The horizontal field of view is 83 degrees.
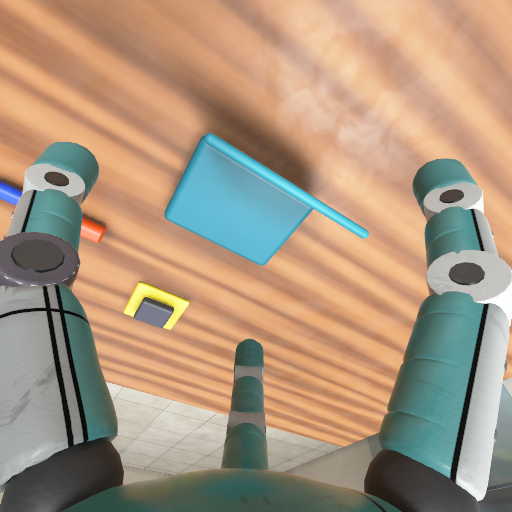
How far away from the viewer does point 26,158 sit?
303 mm

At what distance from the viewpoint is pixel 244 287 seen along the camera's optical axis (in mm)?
418

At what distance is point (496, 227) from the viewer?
13.60 inches

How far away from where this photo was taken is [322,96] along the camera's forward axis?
0.856 ft

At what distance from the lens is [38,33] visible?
236 mm

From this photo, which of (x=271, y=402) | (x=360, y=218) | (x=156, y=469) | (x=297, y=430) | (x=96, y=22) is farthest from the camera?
(x=156, y=469)

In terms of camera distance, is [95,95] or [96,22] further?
[95,95]

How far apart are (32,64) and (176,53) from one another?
127 millimetres

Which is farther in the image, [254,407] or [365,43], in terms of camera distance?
[365,43]

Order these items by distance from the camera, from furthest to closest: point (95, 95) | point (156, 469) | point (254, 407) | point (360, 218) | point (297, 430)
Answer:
point (156, 469), point (297, 430), point (360, 218), point (95, 95), point (254, 407)

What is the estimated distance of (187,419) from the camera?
251.4cm

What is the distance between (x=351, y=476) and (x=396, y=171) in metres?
3.253

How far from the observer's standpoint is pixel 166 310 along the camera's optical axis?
0.422m

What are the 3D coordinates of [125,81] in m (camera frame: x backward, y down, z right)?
(-0.256, -0.156, -0.116)

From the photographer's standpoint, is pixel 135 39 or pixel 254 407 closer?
pixel 254 407

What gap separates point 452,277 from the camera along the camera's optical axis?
0.199ft

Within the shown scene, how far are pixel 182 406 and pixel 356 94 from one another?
8.529 feet

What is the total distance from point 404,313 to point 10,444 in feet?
1.609

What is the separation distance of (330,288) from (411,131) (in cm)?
22.1

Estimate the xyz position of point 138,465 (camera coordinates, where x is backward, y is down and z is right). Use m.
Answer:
(-3.366, 2.453, -1.376)

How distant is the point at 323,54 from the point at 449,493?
0.941ft

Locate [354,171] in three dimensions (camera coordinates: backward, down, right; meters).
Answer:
(-0.305, -0.090, 0.104)

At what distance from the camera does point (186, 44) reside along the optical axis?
23.9 centimetres
